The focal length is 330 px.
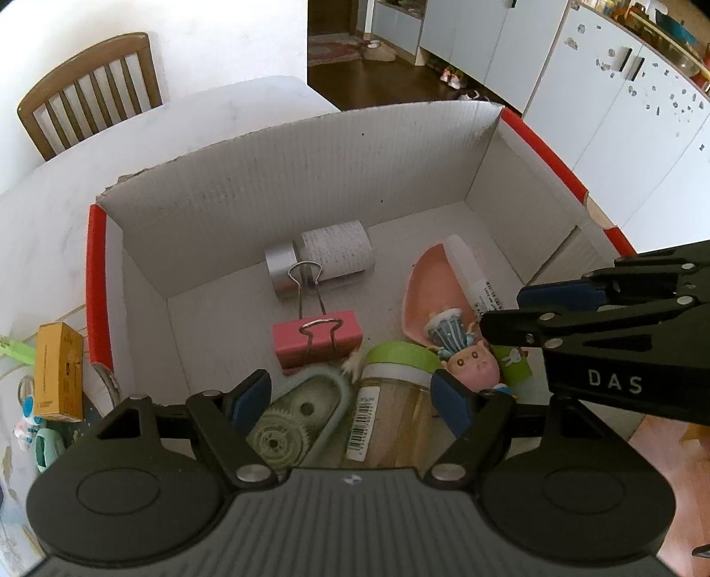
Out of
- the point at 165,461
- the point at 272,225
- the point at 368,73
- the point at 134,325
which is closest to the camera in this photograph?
the point at 165,461

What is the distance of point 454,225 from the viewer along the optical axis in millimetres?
275

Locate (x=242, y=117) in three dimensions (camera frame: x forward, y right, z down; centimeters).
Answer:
(33.8, -12.8, -21.0)

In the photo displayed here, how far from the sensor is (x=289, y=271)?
20.1 cm

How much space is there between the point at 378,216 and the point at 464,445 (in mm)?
214

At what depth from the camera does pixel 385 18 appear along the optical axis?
1944mm

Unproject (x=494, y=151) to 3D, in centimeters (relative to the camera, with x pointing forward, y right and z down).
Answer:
(22.8, 11.3, -11.4)

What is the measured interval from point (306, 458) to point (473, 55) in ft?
7.230

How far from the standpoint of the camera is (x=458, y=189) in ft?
0.892

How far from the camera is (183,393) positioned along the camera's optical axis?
6.95 inches

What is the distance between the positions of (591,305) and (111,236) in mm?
250

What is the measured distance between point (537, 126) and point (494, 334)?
1.859 metres

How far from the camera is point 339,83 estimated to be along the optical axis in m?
1.789

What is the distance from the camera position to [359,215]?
0.249 m

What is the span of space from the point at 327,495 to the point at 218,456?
0.028m

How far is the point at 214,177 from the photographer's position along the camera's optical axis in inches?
6.46

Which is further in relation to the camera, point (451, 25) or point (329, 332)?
point (451, 25)

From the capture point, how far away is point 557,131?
1342 mm

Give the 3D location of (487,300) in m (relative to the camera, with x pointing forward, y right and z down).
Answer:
(0.187, 0.081, 0.003)

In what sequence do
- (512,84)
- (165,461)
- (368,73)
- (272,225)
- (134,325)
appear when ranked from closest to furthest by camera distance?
(165,461)
(134,325)
(272,225)
(512,84)
(368,73)

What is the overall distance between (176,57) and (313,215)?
99.5cm

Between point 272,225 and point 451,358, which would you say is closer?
point 451,358

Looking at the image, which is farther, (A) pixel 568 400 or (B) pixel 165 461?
(A) pixel 568 400
